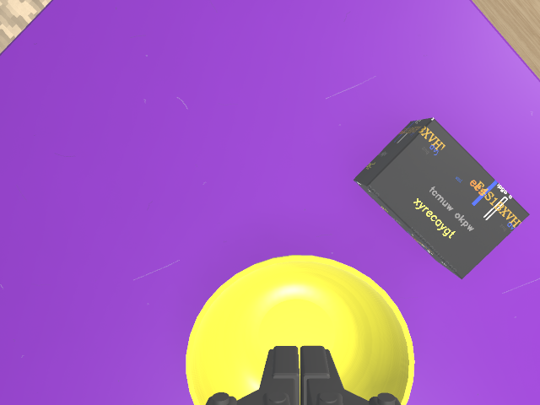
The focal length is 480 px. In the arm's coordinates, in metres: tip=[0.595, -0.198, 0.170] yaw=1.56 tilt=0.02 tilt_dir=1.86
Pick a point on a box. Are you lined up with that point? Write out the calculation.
Box: at (441, 196)
Where the gripper would land: (289, 272)
Error right in the image ≈ 0.081 m
Error up in the image ≈ 0.050 m
Image right, in the arm's axes = (cos(yaw), sin(yaw)) = (cos(1.56), sin(1.56)) = (0.011, 1.000)
Image up, in the arm's axes = (-sin(yaw), cos(yaw)) = (-1.000, 0.011)
Move = error right × image right + error up × image up = 0.081 × (0.011, 1.000) + 0.050 × (-1.000, 0.011) = (-0.049, 0.082) m
Goal = tip + move = (0.595, -0.198) + (-0.049, 0.082) = (0.546, -0.116) m
Distance to move = √((-0.049)² + 0.082²) = 0.096 m
Lined up (within 0.02 m)? 0.096 ≥ 0.02, so no
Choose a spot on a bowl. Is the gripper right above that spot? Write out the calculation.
Bowl: at (299, 320)
Where the gripper would land: (289, 272)
Error right in the image ≈ 0.006 m
Error up in the image ≈ -0.034 m
Image right, in the arm's axes = (cos(yaw), sin(yaw)) = (cos(1.56), sin(1.56)) = (0.011, 1.000)
Image up, in the arm's axes = (-sin(yaw), cos(yaw)) = (-1.000, 0.011)
Move = error right × image right + error up × image up = 0.006 × (0.011, 1.000) + (-0.034) × (-1.000, 0.011) = (0.034, 0.006) m
Goal = tip + move = (0.595, -0.198) + (0.034, 0.006) = (0.629, -0.192) m
Distance to move = √(0.034² + 0.006²) = 0.035 m
Lined up (within 0.02 m)? 0.035 ≥ 0.02, so no
